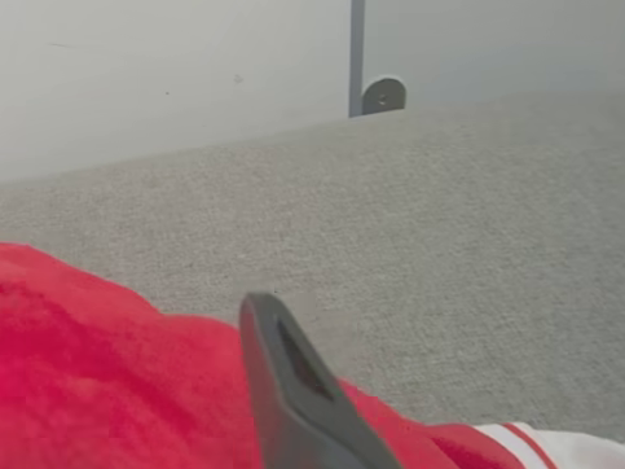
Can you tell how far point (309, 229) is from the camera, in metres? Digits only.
0.320
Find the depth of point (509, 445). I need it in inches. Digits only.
8.2
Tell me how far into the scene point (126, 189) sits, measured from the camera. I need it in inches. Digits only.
14.0
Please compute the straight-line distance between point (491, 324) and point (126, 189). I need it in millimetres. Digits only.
195
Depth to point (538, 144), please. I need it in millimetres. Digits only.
386
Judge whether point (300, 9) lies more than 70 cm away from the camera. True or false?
false
